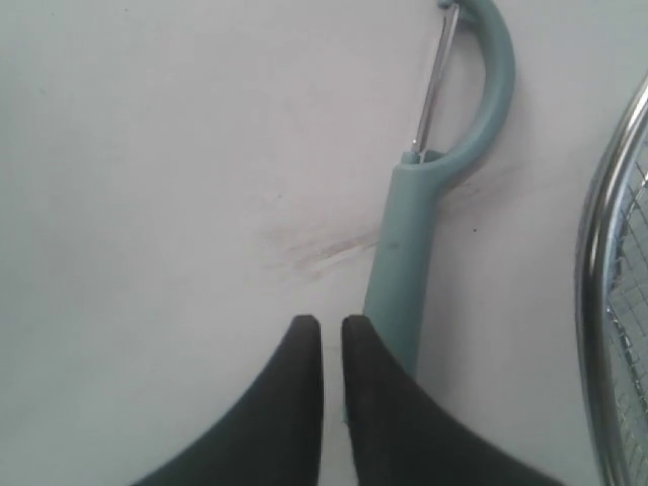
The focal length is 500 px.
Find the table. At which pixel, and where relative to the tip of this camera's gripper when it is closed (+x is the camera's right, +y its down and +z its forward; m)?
[152,152], offset (-0.062, -0.058, 0.057)

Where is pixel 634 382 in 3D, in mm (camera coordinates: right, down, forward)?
(117, 61, 190)

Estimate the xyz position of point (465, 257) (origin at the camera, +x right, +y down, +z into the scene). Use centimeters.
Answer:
(5.4, 1.4, 18.9)

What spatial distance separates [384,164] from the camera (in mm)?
183

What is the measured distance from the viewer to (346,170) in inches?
7.18

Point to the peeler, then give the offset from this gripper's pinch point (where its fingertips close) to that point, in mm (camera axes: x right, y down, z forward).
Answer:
[405, 253], offset (26, -23, 50)

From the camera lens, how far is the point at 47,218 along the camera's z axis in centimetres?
17.7

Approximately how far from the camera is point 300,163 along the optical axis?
0.181 m

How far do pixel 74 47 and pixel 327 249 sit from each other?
4.40 inches

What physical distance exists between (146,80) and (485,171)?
126 millimetres

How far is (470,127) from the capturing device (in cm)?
18.4

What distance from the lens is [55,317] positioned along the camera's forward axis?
181mm

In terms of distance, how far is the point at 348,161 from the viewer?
182 millimetres

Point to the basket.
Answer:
(597, 284)

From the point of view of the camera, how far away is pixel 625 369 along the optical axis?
18.9 centimetres

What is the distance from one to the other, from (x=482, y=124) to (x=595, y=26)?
0.057m

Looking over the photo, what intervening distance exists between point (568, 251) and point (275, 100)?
0.124 m
